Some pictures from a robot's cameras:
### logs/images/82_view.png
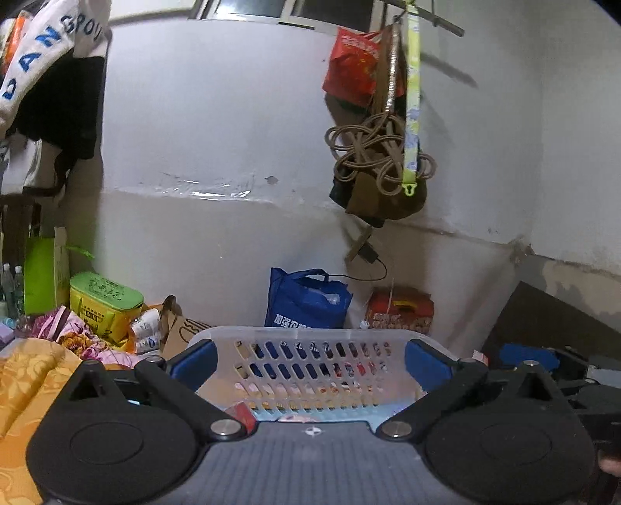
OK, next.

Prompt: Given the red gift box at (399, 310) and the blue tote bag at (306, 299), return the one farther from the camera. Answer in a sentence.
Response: Depth comparison of the red gift box at (399, 310) and the blue tote bag at (306, 299): the farther is the red gift box.

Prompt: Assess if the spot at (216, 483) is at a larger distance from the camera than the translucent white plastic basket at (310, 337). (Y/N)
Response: N

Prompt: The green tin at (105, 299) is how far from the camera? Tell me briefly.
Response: The depth of the green tin at (105, 299) is 30.3 inches.

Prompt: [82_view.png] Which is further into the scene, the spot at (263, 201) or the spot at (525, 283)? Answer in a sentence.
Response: Of the spot at (263, 201) and the spot at (525, 283), the more remote from the camera is the spot at (525, 283).

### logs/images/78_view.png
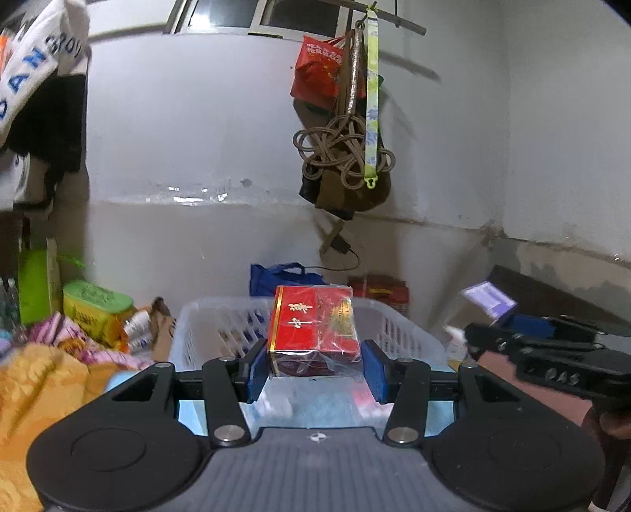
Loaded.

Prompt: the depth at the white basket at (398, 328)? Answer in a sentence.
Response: Measured from the camera, the white basket at (398, 328) is 15.0 inches away.

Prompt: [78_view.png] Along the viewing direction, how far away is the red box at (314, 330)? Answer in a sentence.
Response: The range from the camera to the red box at (314, 330) is 5.9 inches.

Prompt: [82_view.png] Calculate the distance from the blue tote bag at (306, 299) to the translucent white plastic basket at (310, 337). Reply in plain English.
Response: Straight-line distance, the blue tote bag at (306, 299) to the translucent white plastic basket at (310, 337): 21.7 inches.

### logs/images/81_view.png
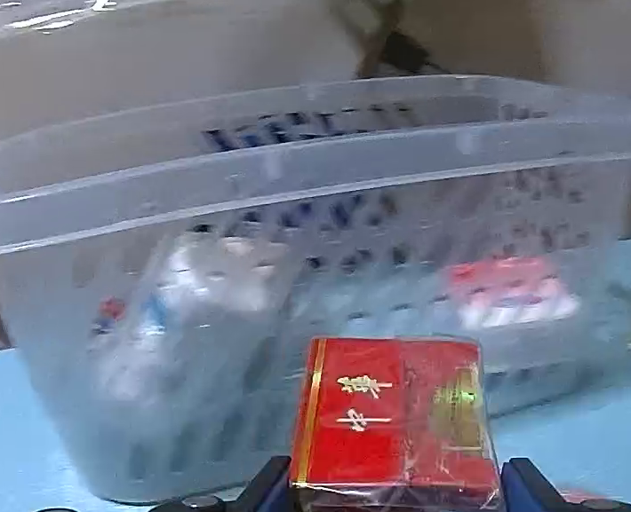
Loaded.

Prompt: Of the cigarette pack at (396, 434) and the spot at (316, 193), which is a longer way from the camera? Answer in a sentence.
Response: Ranking the cigarette pack at (396, 434) and the spot at (316, 193) by depth, the farther comes out as the spot at (316, 193).

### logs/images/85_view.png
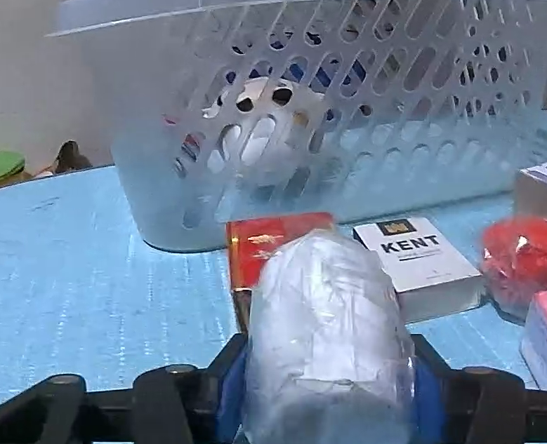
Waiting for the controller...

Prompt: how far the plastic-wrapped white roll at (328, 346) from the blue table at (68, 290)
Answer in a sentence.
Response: The vector from the plastic-wrapped white roll at (328, 346) to the blue table at (68, 290) has a length of 6.5 inches.

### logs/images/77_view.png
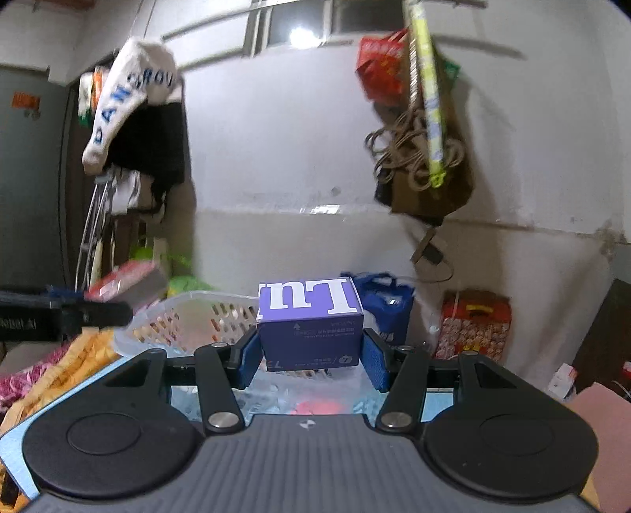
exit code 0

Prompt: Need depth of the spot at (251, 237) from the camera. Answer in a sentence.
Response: Along the camera's viewing axis, the spot at (251, 237) is 44.9 inches out.

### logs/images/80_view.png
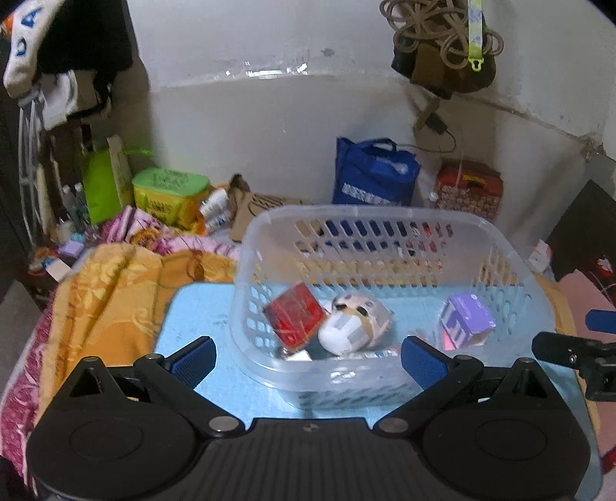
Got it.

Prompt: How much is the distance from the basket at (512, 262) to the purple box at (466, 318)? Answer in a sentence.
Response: The real-world distance between the basket at (512, 262) and the purple box at (466, 318) is approximately 3.3 inches.

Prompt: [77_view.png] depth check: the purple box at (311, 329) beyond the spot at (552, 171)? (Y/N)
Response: N

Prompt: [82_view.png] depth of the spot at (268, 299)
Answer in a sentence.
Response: Measured from the camera, the spot at (268, 299) is 39.3 inches away.

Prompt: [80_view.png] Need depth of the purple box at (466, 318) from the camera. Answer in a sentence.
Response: In camera coordinates, the purple box at (466, 318) has a depth of 10.1 inches.

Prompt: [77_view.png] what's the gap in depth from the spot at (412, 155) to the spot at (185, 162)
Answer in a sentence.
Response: The extra depth of the spot at (185, 162) over the spot at (412, 155) is 19.3 inches.

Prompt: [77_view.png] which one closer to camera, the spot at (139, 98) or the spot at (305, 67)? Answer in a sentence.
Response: Out of the spot at (139, 98) and the spot at (305, 67), closest to the camera is the spot at (139, 98).

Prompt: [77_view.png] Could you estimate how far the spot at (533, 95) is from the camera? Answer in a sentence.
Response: The camera sees the spot at (533, 95) at a depth of 27.8 inches.

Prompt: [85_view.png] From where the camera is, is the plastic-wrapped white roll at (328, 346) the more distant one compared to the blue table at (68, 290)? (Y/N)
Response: N

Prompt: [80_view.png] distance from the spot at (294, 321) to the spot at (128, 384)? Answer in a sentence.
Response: The estimated distance from the spot at (128, 384) to the spot at (294, 321) is 7.3 inches.

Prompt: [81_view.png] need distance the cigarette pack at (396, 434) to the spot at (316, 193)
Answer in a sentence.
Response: In the real scene, the cigarette pack at (396, 434) and the spot at (316, 193) are separated by 3.0 inches, point to point.

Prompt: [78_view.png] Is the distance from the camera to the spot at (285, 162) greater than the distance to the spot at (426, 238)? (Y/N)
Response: N

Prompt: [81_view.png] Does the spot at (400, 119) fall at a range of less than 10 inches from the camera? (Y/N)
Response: N

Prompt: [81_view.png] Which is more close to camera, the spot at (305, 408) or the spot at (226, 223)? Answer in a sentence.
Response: Between the spot at (226, 223) and the spot at (305, 408), the nearer to the camera turns out to be the spot at (305, 408).

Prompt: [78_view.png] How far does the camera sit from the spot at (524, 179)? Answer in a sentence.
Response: Looking through the camera, the spot at (524, 179) is about 42.4 inches away.

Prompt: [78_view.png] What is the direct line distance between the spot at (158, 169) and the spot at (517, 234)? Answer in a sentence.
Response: Going straight from the spot at (158, 169) to the spot at (517, 234) covers 60.7 inches.

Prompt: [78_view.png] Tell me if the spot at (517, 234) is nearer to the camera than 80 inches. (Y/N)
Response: Y

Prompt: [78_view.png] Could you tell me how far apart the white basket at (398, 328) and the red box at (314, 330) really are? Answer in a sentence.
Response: distance from the white basket at (398, 328) to the red box at (314, 330) is roughly 10.2 inches

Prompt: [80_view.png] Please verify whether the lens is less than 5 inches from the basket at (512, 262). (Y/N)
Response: N

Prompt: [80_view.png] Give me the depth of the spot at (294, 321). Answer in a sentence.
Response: Relative to the camera, the spot at (294, 321) sits at a depth of 10.2 inches.

